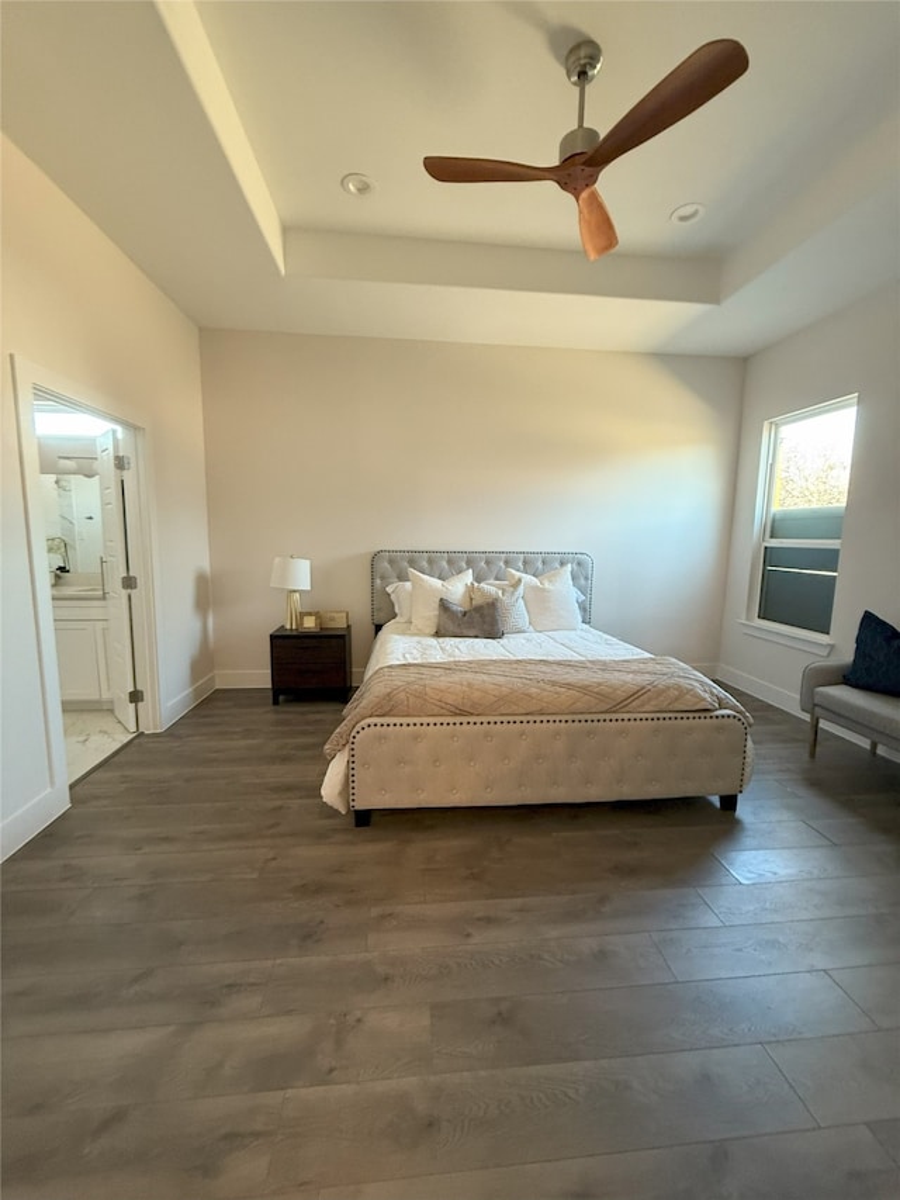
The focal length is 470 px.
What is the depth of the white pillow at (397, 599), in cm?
406.1
